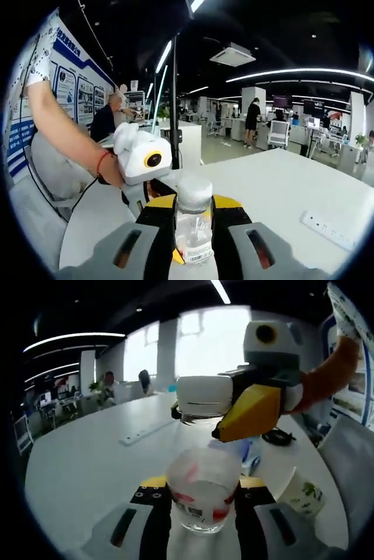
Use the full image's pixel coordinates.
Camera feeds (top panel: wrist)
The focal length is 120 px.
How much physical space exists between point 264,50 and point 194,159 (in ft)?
10.472

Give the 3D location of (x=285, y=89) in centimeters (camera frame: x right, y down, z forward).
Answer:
(425.4, -242.3, 414.3)

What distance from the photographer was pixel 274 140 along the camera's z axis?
7.713ft

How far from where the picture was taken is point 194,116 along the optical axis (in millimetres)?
5424

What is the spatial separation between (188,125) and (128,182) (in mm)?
1777

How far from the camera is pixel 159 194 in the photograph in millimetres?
200

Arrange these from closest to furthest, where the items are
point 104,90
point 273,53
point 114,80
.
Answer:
point 273,53 → point 104,90 → point 114,80

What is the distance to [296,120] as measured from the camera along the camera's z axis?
146.76 inches

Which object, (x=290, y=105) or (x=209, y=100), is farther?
(x=209, y=100)

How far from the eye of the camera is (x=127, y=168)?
14.2cm

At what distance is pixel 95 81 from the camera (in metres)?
2.409

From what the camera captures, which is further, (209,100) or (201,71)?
(209,100)

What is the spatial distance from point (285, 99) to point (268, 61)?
51.20 inches

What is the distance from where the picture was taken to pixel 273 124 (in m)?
2.307

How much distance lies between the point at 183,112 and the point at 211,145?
2.512 meters

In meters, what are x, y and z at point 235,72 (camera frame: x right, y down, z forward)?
(1.678, -2.747, 4.130)

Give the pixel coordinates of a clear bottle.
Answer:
(194, 228)

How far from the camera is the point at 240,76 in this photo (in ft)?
13.816
